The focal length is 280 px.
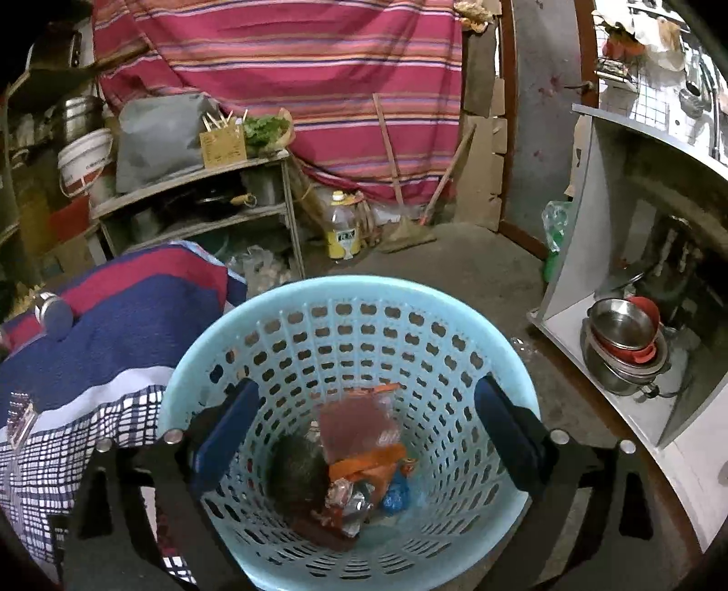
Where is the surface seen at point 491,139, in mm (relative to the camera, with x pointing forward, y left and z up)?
(1295, -718, 904)

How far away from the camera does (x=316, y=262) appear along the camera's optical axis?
1264 millimetres

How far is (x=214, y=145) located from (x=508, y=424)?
3.300 ft

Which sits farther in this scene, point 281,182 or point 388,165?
point 388,165

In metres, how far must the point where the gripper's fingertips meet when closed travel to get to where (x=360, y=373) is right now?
0.186

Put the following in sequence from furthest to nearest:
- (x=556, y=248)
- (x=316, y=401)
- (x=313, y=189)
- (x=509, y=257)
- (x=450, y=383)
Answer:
1. (x=509, y=257)
2. (x=313, y=189)
3. (x=556, y=248)
4. (x=316, y=401)
5. (x=450, y=383)

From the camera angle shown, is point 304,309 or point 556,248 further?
point 556,248

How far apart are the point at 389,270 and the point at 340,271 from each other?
0.218 m

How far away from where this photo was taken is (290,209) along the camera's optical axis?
89.8 centimetres

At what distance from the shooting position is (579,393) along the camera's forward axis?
0.639 meters

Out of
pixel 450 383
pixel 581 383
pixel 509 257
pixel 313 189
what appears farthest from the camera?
pixel 509 257

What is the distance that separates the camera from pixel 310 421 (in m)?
0.315

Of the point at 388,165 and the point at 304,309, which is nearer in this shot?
the point at 304,309

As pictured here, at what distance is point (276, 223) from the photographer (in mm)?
1210

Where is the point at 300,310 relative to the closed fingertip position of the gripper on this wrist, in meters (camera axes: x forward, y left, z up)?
(0.124, 0.060, 0.026)

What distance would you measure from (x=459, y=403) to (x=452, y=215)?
5.199 ft

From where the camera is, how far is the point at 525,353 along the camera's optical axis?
80.0 cm

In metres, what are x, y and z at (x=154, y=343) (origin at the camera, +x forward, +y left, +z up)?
(0.201, 0.192, -0.041)

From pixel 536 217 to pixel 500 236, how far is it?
277mm

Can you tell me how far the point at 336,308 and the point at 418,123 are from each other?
1.384 m

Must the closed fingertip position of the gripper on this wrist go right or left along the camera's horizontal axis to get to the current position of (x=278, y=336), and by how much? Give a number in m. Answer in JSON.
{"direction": "left", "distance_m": 0.082}

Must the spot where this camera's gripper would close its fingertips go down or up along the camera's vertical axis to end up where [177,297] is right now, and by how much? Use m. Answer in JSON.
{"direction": "up", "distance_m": 0.038}

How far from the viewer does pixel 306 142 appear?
1.144 metres

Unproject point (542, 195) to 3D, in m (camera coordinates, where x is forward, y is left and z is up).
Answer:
(1.162, -0.913, 0.531)

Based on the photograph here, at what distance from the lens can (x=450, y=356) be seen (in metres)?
0.239

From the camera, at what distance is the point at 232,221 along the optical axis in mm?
881

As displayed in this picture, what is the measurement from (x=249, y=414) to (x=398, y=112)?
4.913 ft
